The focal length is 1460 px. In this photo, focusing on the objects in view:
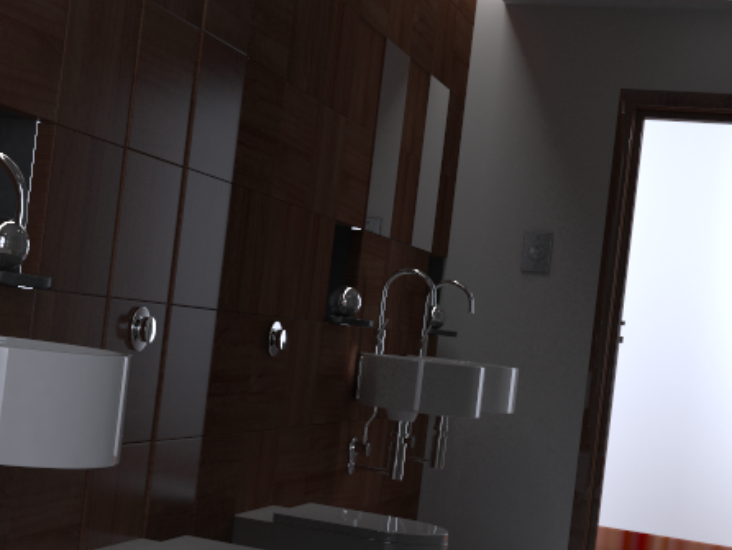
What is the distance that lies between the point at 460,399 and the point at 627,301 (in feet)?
1.44

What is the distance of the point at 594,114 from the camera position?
3.40 m

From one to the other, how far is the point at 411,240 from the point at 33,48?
1.17m

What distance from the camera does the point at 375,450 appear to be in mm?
3481

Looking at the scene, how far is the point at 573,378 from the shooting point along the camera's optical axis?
133 inches

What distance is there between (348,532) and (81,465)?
4.89ft

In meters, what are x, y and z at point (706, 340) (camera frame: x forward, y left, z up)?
(3.30, -0.74, -0.14)

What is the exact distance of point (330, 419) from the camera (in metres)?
3.51

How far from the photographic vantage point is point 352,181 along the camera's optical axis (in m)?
3.54

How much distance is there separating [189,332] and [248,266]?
0.25 meters

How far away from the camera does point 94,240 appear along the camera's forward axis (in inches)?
116

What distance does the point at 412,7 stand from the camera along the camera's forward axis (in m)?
3.53

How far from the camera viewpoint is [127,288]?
310cm

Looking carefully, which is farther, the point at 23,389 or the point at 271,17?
the point at 271,17

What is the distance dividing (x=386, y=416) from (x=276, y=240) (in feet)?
1.67

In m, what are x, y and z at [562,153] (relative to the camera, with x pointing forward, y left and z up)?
(3.41, -0.44, 0.28)

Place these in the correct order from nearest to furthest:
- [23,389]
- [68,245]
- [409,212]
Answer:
[23,389]
[68,245]
[409,212]

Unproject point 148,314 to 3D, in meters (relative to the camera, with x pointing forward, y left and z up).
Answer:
(3.20, 0.48, -0.09)

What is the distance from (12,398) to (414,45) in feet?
5.85

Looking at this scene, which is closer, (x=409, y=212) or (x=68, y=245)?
(x=68, y=245)

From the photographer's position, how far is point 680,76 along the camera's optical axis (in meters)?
3.35

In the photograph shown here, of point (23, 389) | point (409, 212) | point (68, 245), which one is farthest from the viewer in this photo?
point (409, 212)

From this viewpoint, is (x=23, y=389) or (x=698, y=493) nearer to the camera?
(x=23, y=389)
